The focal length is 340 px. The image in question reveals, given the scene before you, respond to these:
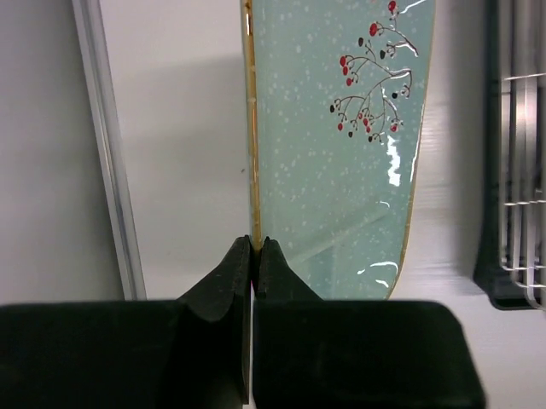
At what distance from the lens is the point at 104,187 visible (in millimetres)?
397

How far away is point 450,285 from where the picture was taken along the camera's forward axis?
370mm

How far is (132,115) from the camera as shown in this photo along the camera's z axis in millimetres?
364

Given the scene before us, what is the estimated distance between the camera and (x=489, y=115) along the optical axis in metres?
0.312

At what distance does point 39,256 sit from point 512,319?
20.93 inches

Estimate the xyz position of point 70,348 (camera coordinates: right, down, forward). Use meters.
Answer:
(-0.020, 0.014, 0.032)

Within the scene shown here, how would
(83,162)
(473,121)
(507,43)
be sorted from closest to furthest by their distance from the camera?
1. (507,43)
2. (473,121)
3. (83,162)

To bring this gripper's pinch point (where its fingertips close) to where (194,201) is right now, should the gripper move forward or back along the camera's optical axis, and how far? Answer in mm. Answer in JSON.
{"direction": "forward", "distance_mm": 228}

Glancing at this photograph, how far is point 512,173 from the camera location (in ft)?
0.977

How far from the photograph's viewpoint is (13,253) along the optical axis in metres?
0.339

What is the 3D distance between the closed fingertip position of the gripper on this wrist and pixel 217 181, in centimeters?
23.3

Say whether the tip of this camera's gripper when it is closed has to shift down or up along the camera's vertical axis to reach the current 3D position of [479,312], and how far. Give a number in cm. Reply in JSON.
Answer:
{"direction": "down", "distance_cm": 10.2}

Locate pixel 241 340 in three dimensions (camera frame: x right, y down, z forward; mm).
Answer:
(-9, 36, 89)

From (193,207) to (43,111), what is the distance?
0.205 meters

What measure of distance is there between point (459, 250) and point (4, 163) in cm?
48.3

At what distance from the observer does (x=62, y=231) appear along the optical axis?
39.9cm

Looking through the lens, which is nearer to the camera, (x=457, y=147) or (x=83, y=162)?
(x=457, y=147)

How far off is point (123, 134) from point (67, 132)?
0.272 ft

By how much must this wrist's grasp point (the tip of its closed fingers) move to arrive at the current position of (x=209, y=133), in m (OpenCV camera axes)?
(-0.065, -0.096, 0.212)

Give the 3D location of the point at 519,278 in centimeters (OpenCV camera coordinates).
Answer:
(23.0, 6.9, 31.3)

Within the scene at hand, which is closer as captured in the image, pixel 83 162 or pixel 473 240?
pixel 473 240

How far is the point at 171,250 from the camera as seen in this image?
39.1 centimetres

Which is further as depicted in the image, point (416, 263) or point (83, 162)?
point (83, 162)

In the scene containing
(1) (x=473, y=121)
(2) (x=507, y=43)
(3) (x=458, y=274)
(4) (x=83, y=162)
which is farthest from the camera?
(4) (x=83, y=162)

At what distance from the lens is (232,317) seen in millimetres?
71

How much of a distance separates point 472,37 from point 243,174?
26.3cm

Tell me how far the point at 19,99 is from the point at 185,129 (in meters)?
0.177
